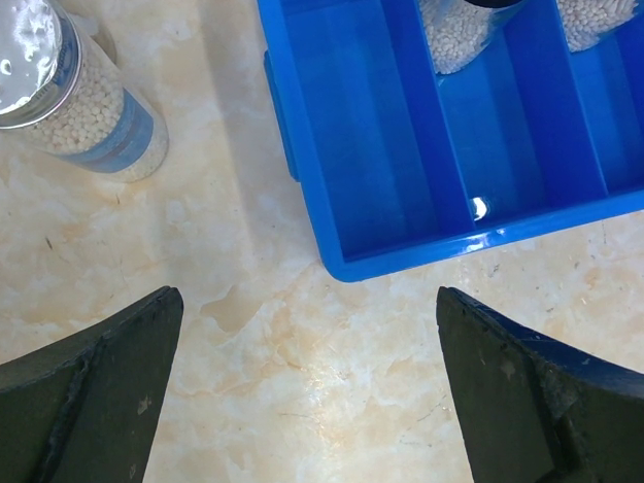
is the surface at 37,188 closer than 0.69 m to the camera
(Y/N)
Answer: Y.
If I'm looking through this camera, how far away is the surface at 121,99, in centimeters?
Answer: Around 21.9 cm.
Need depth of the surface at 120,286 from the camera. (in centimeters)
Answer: Around 30.4 cm.
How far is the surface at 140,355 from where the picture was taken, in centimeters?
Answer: Around 11.0 cm.
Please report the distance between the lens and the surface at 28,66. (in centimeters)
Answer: Around 15.9 cm.
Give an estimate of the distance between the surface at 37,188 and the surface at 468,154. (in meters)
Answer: Around 0.305 m.
